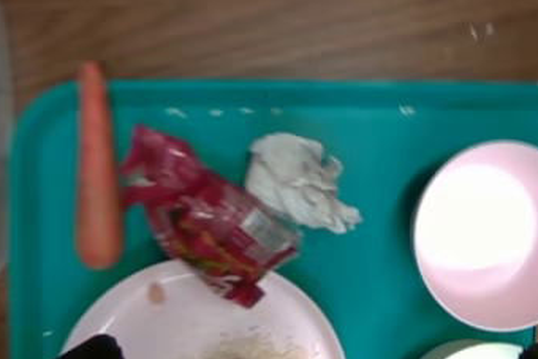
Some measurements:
Operator: Would a gripper nudging the plate at 168,331 straight to the image's closest side edge push it left or right?
Robot: Left.
Operator: On which side should I place a label so it stays clear of the plate at 168,331, right or left?
Robot: Right.
